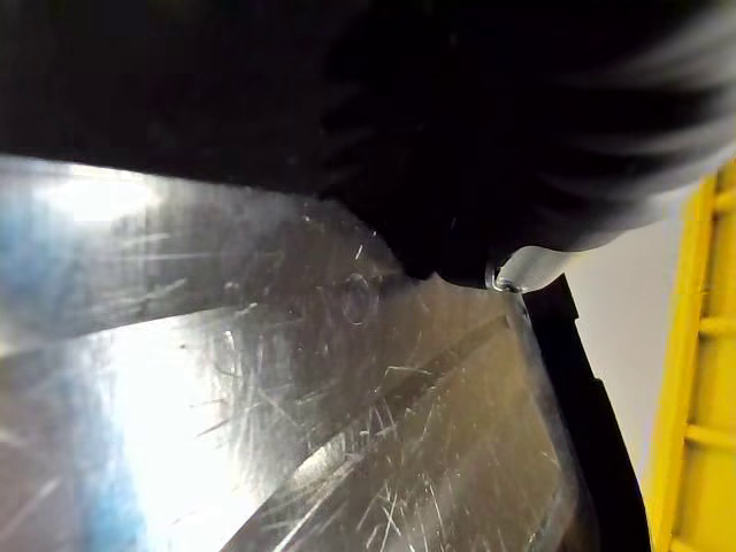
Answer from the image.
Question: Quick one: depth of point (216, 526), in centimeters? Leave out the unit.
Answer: 6.0

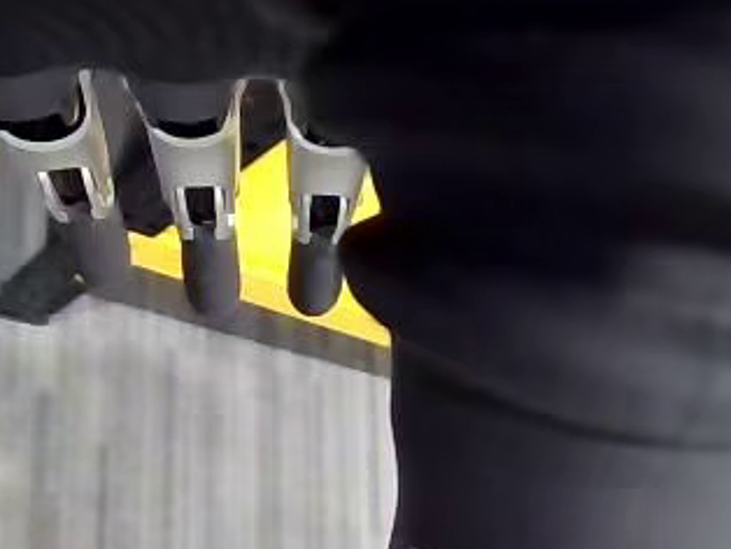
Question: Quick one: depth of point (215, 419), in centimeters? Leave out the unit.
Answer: 71.8

